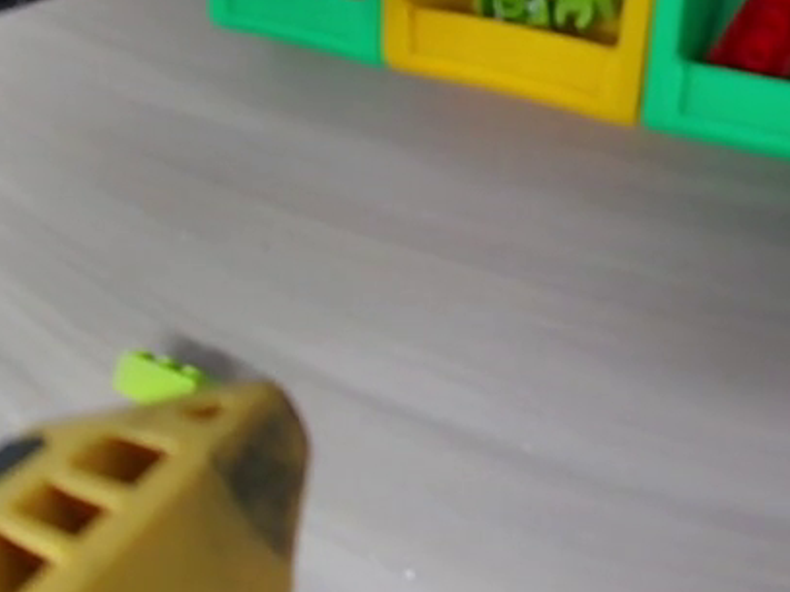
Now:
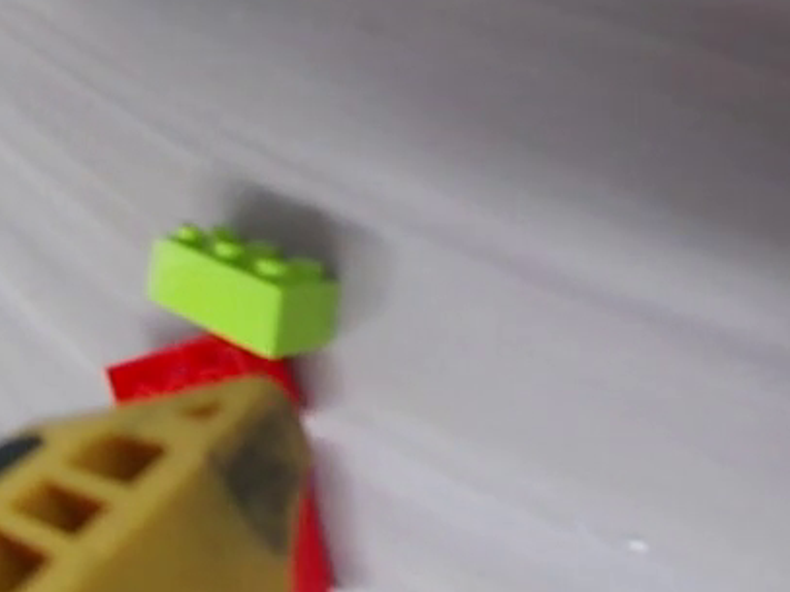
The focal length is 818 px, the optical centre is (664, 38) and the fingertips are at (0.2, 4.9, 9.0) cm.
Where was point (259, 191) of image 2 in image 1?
[188, 340]
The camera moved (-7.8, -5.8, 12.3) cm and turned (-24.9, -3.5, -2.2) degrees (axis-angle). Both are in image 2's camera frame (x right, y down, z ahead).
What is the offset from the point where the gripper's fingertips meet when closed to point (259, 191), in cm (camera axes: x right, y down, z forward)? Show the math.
Same point in image 1: (188, 340)
Lens distortion: too large to triangulate
Estimated depth ≈ 21.8 cm
Right of the camera ≈ -12.1 cm
Down from the camera ≈ 4.6 cm
Offset = (right, down, depth) − fingertips = (-12.1, 4.6, 21.8) − (0.2, 4.9, 9.0) = (-12.3, -0.3, 12.8) cm
Would closing now pinch that exact spot? no
